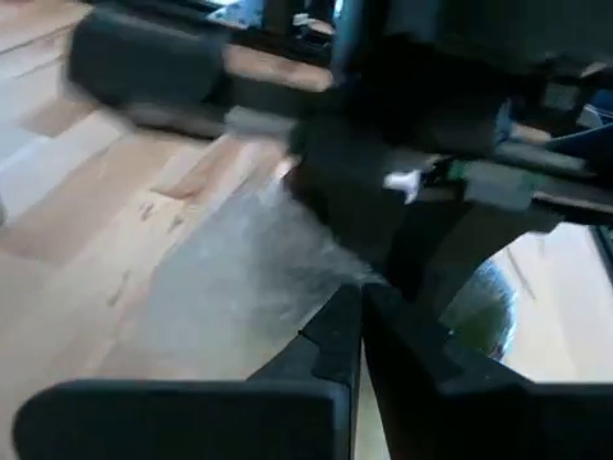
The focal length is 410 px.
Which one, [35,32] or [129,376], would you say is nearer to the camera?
[129,376]

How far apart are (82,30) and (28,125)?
299 mm

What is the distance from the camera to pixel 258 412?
0.035 m

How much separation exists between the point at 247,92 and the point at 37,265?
0.655 feet

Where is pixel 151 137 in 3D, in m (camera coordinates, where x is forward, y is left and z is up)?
(0.358, 0.132, 0.079)

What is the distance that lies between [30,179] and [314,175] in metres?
0.267

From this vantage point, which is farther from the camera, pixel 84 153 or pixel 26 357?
pixel 84 153

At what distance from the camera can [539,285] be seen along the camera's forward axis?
29.4 centimetres

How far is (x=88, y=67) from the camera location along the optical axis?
0.098m

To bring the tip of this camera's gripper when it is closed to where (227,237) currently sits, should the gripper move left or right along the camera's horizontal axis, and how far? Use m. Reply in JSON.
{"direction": "left", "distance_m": 0.040}

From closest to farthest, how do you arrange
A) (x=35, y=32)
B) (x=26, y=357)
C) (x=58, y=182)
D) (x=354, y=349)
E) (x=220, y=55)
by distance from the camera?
(x=354, y=349)
(x=220, y=55)
(x=26, y=357)
(x=58, y=182)
(x=35, y=32)

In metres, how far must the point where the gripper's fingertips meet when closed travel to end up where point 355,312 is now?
0.025

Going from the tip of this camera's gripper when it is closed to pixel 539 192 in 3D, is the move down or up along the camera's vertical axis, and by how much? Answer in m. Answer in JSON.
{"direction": "up", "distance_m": 0.032}

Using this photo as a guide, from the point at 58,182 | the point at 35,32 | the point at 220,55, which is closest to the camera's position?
the point at 220,55

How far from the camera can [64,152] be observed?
1.060ft

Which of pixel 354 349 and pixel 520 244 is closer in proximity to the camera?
pixel 354 349

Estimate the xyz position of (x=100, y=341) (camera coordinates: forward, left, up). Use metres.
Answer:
(0.216, 0.106, -0.058)

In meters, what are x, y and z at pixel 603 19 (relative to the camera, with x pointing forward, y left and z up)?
(0.070, -0.052, 0.037)

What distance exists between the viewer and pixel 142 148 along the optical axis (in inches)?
13.54

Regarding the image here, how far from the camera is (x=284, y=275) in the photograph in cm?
12.6

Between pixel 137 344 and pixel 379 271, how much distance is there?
0.485 ft

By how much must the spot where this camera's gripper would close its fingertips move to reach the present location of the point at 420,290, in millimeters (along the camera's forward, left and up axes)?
(24, -22, 0)

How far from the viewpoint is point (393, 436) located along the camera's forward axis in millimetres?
76

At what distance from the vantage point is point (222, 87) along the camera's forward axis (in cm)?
10.9

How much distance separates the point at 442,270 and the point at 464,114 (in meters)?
0.052

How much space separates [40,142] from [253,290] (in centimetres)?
28.9

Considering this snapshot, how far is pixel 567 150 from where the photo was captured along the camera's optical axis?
0.425ft
